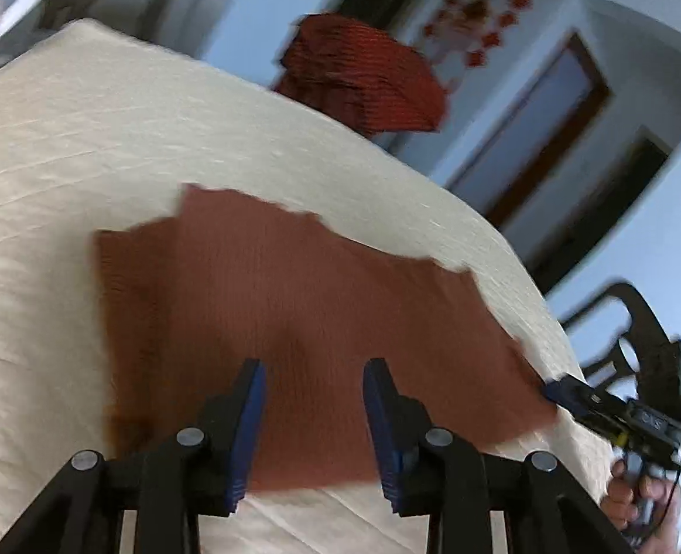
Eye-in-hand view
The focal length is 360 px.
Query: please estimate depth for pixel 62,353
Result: About 11.9 cm
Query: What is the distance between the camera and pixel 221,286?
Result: About 18.0 cm
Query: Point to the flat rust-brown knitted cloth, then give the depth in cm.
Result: 294,316, 20.0 cm
